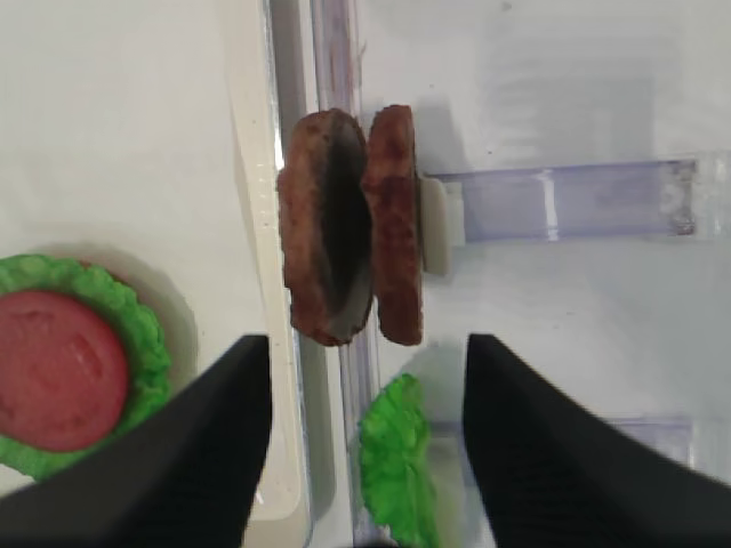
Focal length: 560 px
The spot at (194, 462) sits 2.9 inches from the camera.
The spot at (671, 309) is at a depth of 10.4 inches.
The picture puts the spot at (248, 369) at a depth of 4.0 inches.
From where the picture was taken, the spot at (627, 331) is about 10.6 inches away.
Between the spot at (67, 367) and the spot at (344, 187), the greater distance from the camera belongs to the spot at (67, 367).
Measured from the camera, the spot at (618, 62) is 9.7 inches away.
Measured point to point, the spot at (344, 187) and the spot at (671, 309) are 6.7 inches apart.
